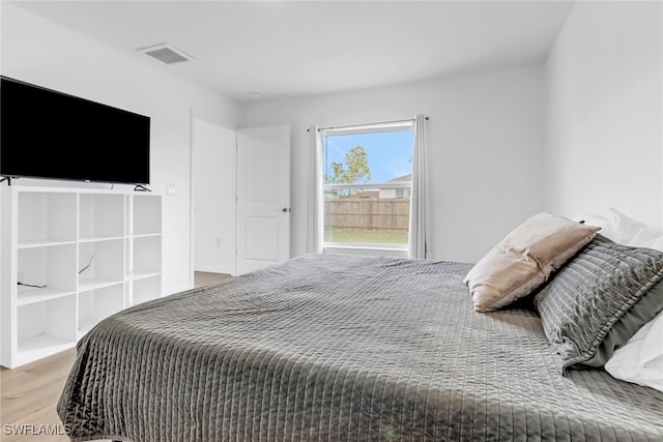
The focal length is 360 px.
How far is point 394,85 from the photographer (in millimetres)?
4188

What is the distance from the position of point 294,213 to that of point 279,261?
26.1 inches

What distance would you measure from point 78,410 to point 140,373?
12.9 inches

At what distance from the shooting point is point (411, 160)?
4195 millimetres

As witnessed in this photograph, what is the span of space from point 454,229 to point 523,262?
2.74 meters

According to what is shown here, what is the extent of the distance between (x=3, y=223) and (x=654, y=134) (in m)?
3.64

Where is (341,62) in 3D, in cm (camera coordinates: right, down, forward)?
(10, -158, 354)

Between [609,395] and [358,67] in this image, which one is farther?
[358,67]

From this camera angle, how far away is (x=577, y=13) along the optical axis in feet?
8.14

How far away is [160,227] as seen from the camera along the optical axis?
11.2ft

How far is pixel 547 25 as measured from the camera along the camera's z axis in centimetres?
285

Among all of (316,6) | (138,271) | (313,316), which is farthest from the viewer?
(138,271)

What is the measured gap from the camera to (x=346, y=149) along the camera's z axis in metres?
4.60

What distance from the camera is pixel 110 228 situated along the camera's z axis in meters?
3.12

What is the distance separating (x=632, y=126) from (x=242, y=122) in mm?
4394

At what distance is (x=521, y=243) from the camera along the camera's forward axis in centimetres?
141

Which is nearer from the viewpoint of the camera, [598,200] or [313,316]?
[313,316]

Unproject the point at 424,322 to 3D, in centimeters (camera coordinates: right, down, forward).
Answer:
(31, 34, 118)

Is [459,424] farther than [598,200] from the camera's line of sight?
No

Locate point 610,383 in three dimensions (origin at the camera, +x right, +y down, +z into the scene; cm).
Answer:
(62, 36, 79)

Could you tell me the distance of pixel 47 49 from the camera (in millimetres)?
2789

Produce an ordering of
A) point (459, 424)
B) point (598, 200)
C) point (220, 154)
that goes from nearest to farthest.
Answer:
point (459, 424)
point (598, 200)
point (220, 154)

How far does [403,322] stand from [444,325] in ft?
0.43
